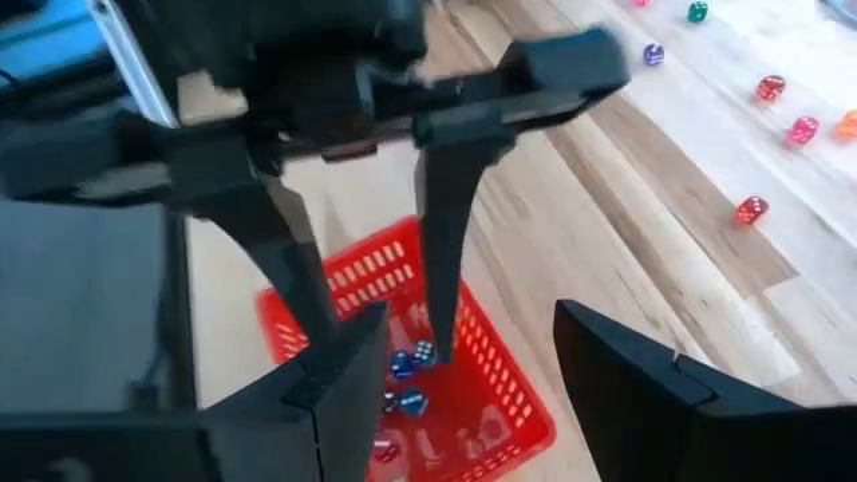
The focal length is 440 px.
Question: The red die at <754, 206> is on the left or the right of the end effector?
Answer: right

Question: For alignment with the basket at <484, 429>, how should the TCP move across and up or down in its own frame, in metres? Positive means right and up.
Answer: [+0.017, -0.141]

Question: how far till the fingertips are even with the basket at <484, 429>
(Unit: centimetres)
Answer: 10.8

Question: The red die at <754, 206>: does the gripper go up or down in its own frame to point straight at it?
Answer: down

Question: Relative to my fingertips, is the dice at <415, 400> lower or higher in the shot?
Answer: Lower.

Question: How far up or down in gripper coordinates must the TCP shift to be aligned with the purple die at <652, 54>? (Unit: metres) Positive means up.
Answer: +0.076

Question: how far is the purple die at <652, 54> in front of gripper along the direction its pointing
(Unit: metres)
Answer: 0.338

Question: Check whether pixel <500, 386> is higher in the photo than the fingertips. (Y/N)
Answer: N.

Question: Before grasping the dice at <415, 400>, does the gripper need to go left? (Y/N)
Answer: Y.

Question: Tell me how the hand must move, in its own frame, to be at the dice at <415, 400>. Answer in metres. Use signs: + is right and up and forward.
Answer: [-0.024, -0.129, +0.118]

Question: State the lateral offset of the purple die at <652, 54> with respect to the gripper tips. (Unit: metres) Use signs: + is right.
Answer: +0.187

